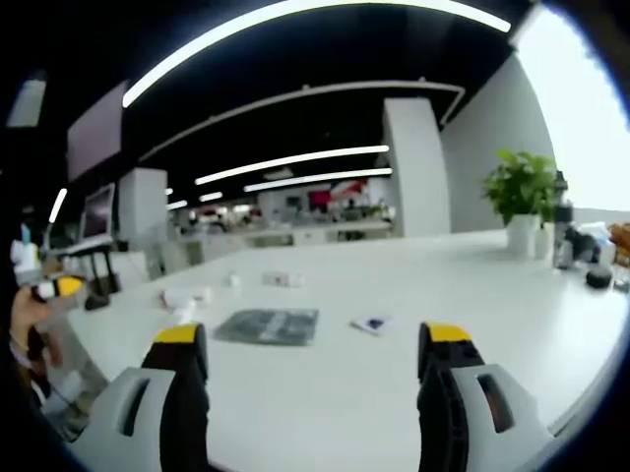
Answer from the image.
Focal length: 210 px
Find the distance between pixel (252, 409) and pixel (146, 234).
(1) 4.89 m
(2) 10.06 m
1
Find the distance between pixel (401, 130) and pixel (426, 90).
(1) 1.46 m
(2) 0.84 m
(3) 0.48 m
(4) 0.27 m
2
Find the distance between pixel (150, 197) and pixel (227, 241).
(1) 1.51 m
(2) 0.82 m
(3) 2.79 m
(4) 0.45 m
3
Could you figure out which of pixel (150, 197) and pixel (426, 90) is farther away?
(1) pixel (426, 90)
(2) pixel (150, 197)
2
